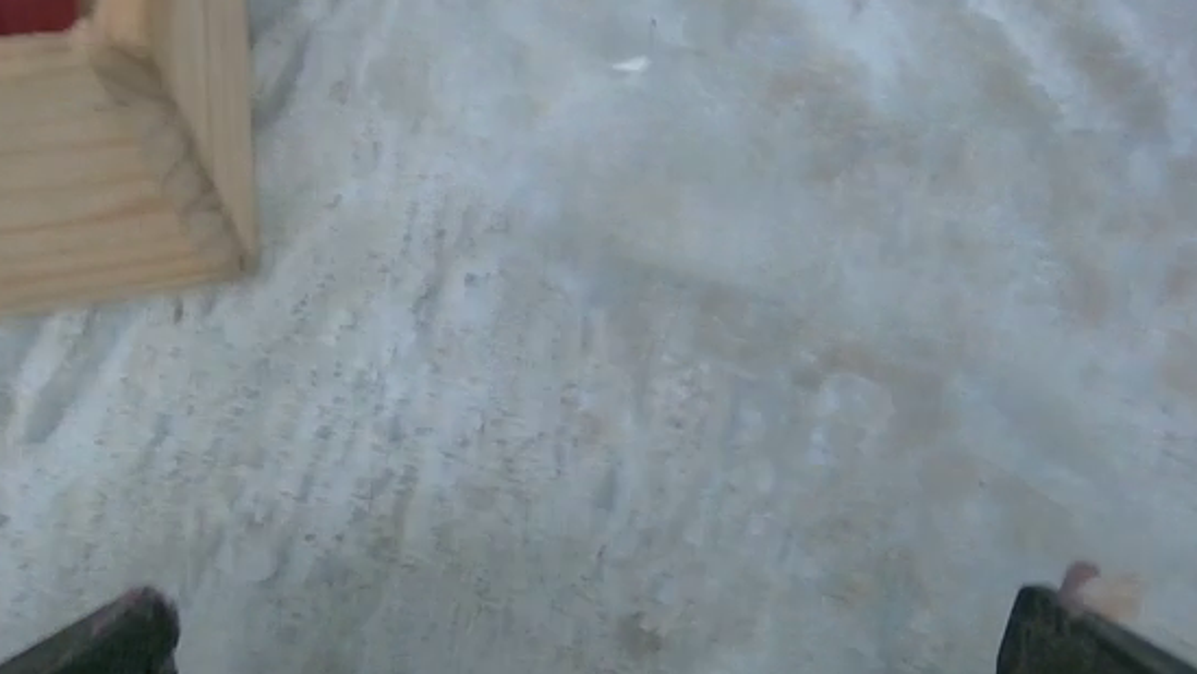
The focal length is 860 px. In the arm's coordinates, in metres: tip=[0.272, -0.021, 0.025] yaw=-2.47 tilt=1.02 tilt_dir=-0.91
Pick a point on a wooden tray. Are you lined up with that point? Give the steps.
Wooden tray: at (49, 171)
Spot straight below the gripper: (584, 672)
Error right in the image ≈ -0.072 m
Error up in the image ≈ 0.057 m
Image right, in the arm's axes = (cos(yaw), sin(yaw)) = (cos(-2.47), sin(-2.47)) = (-0.783, -0.622)
Image up, in the arm's axes = (-sin(yaw), cos(yaw)) = (0.622, -0.783)
Move = error right × image right + error up × image up = -0.072 × (-0.783, -0.622) + 0.057 × (0.622, -0.783) = (0.092, 0.000) m
Goal = tip + move = (0.272, -0.021) + (0.092, 0.000) = (0.364, -0.021) m
Length of the move = √(0.092² + 0.000²) = 0.092 m
Lined up (within 0.02 m)? 0.092 ≥ 0.02, so no
